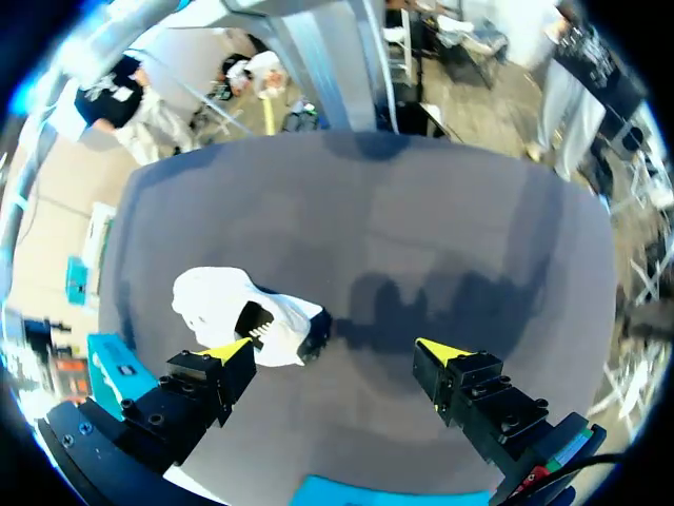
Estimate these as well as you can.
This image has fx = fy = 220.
How far back from the lens is the spot at (399, 383)? Tell me briefly.
Answer: Roughly 27.2 cm from the viewpoint.
is the spot at (491, 279) further away than 60 cm from cam
Answer yes or no.
Answer: no
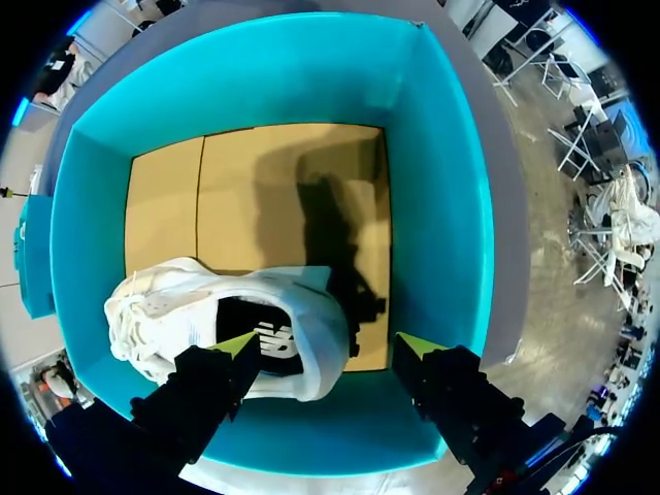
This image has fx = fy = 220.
How far back from the lens is the box @ (454, 206)? Tell me briefly.
Answer: Roughly 10.1 cm from the viewpoint.
is the spot at (421, 298) further away than 30 cm from cam
Answer yes or no.
Answer: no
